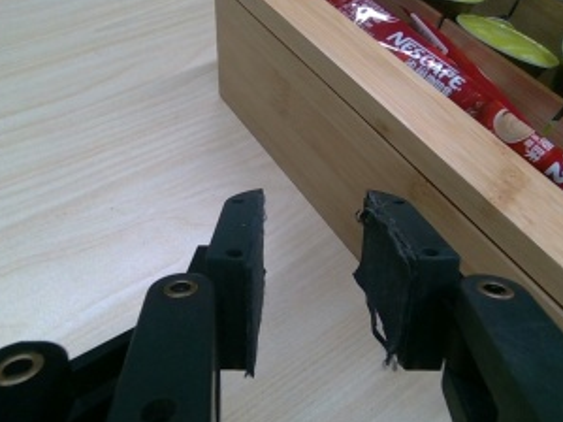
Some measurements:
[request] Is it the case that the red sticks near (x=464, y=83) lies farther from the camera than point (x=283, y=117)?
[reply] no
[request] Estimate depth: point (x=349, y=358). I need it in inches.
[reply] Around 7.0 inches.
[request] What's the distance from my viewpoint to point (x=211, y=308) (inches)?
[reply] Approximately 2.6 inches.
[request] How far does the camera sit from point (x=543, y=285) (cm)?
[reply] 11.8 centimeters or so.
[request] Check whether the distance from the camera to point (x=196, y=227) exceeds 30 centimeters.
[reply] no
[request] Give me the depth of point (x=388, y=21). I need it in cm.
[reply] Point (x=388, y=21) sits about 17.8 centimeters away.
